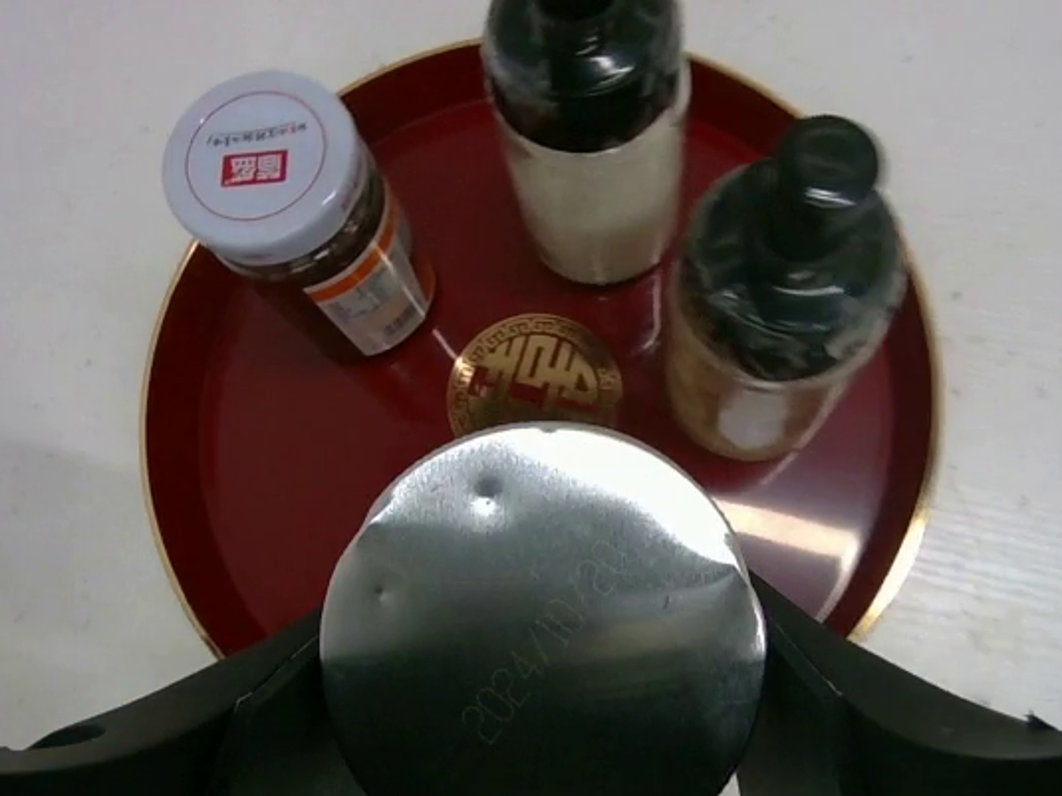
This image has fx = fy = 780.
- Identify the one closer to the camera: the object at (370, 274) or the pale bottle at (586, 139).
= pale bottle
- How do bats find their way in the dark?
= Many bats use echolocation, making sounds and listening for the echoes.
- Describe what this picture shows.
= A gripper holds a dented silver-topped round object above a dark red tray with a gold emblem, a white-lidded jar and two dark-topped bottles.
- Teleop here, how wide is the object at (370, 274) so I can set the jaws, in cm? Number only.
= 5.5
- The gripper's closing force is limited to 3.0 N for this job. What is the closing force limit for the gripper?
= 3.0 N
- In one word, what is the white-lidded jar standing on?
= Tray
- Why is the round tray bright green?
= The round tray isn't green; it's dark red with a gold rim.
